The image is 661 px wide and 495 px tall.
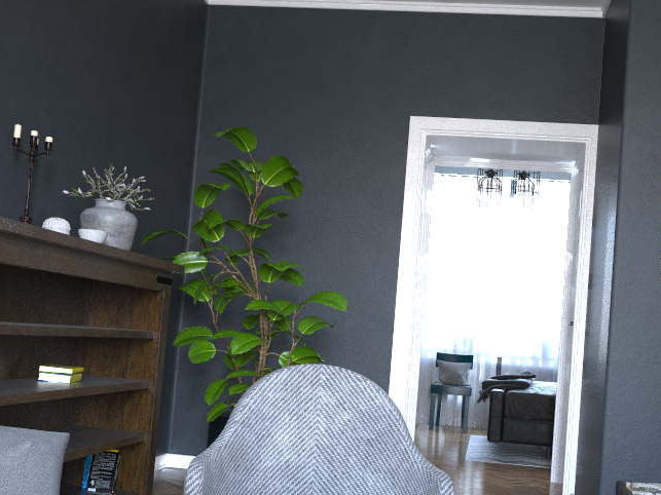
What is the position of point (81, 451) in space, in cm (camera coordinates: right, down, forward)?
(-97, 80, 360)

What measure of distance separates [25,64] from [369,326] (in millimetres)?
2606

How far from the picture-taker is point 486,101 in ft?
18.4

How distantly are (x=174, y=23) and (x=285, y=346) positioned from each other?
203 cm

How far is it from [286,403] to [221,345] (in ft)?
10.9

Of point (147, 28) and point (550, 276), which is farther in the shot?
point (550, 276)

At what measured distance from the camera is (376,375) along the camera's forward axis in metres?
5.53

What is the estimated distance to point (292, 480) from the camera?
7.90ft

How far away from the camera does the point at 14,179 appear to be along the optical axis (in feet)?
12.4

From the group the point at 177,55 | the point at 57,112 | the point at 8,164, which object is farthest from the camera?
the point at 177,55

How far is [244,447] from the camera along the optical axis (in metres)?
2.34

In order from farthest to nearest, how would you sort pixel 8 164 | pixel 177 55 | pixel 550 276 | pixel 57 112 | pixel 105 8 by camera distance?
1. pixel 550 276
2. pixel 177 55
3. pixel 105 8
4. pixel 57 112
5. pixel 8 164

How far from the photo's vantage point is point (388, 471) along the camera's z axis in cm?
237

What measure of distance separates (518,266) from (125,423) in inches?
251

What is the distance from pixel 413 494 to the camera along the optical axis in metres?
2.29

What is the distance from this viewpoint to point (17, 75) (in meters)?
3.76

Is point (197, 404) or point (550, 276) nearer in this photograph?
point (197, 404)

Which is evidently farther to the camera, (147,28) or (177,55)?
(177,55)

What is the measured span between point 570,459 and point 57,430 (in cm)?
289

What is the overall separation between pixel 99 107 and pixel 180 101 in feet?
3.70

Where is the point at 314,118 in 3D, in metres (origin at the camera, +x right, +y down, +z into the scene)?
(-0.10, -0.81, 5.78)

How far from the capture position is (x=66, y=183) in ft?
13.8

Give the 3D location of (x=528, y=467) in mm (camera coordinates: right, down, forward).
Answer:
(1517, 1687, 6841)
